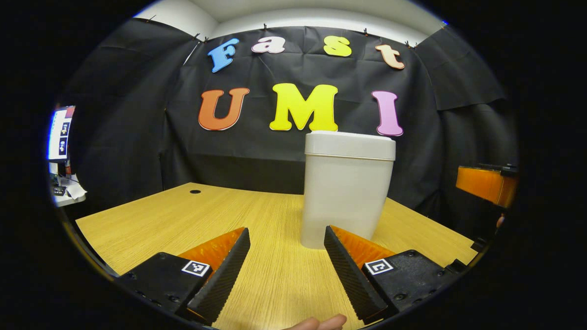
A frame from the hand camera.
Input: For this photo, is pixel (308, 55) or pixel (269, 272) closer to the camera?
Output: pixel (269, 272)
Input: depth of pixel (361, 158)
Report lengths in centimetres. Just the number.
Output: 26.7
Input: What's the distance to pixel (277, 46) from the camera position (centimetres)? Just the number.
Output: 72.3
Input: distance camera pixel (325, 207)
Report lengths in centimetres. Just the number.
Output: 28.9
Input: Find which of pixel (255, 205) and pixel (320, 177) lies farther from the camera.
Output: pixel (255, 205)
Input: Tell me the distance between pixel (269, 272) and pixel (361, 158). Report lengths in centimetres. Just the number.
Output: 28.9
